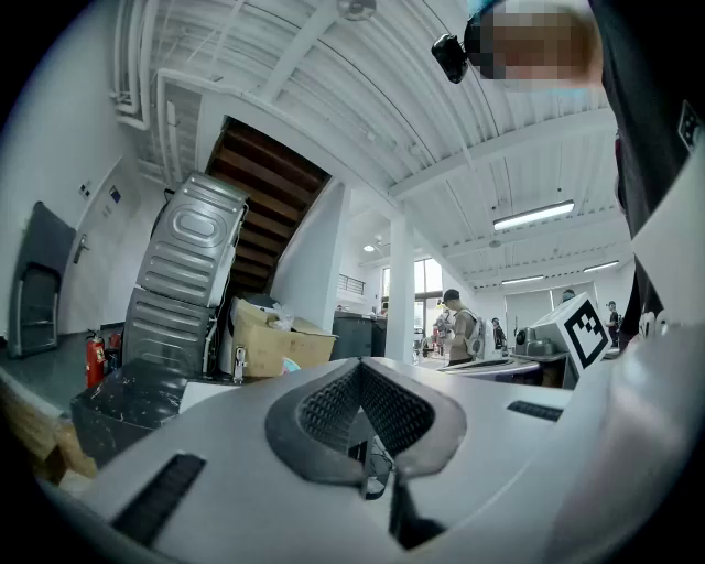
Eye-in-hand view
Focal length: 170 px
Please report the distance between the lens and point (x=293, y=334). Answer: ~0.87 m
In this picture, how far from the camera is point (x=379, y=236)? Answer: ~3.56 m
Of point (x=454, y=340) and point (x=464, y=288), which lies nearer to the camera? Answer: point (x=454, y=340)
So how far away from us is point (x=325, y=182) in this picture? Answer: ~1.74 m
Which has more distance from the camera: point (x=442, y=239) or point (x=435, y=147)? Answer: point (x=442, y=239)
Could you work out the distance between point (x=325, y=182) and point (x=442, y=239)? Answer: ~2.52 m
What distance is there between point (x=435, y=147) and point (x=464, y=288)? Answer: ~4.31 m
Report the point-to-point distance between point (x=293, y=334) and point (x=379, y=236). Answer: ~3.10 m
